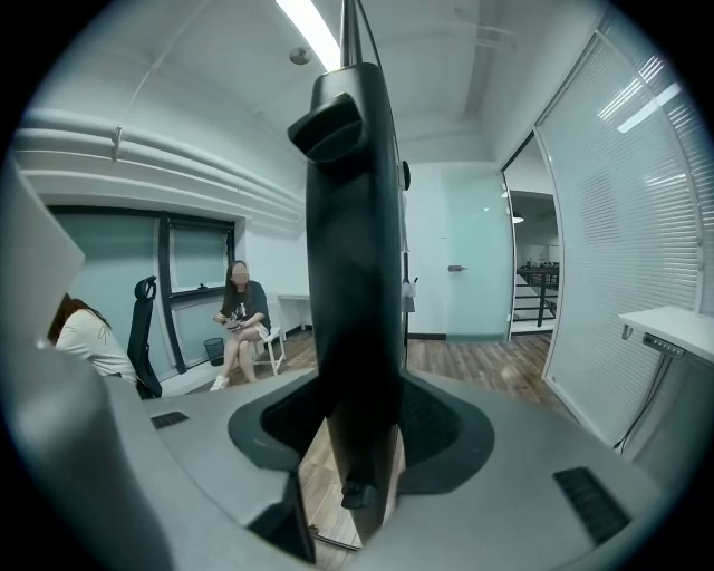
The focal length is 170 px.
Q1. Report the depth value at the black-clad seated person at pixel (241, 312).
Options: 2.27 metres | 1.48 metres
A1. 1.48 metres

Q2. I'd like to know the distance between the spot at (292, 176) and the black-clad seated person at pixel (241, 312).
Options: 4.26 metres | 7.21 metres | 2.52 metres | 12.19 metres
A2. 2.52 metres

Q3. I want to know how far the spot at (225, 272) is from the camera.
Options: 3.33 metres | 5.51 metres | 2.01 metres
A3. 2.01 metres

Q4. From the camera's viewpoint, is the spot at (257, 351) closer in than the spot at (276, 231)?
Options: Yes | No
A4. Yes

